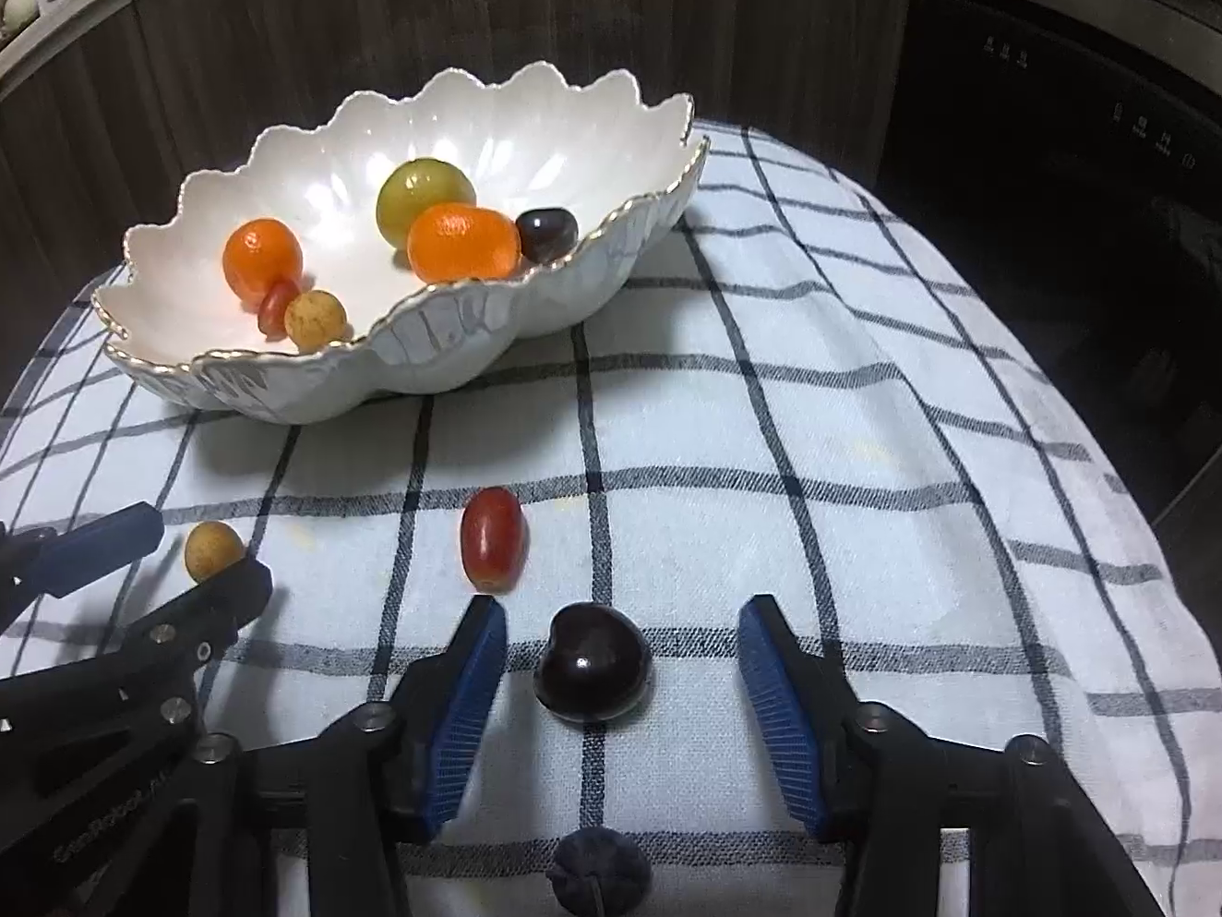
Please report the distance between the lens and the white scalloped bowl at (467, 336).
0.15 metres

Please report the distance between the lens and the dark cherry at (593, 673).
0.12 metres

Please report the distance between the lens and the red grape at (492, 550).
0.15 metres

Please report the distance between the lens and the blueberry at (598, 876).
0.09 metres

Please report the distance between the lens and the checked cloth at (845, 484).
0.17 metres

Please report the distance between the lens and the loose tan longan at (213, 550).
0.14 metres

